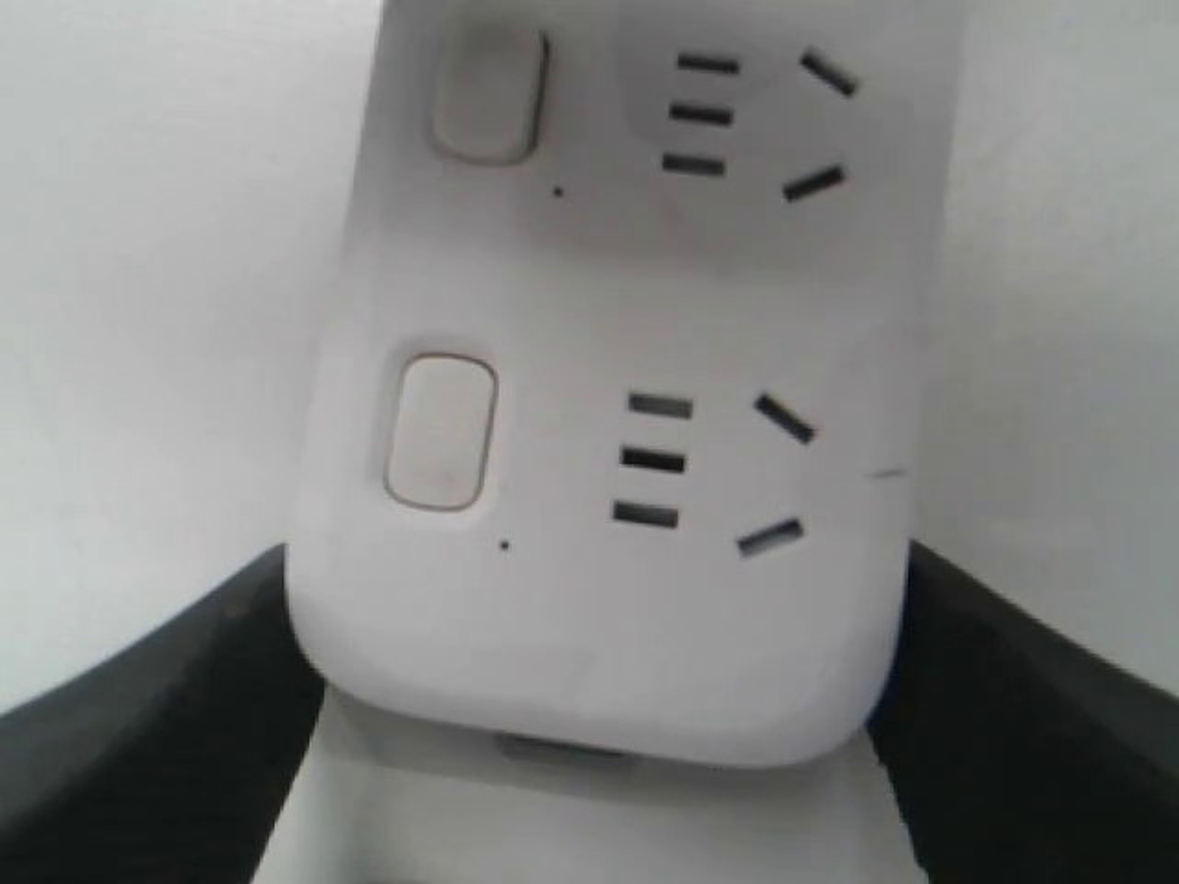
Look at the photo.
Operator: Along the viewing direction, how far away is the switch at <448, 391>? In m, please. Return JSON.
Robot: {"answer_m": 0.100}
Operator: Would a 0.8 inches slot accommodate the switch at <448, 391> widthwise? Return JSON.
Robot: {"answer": true}
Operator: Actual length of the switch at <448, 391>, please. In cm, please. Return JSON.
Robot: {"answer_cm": 1.7}
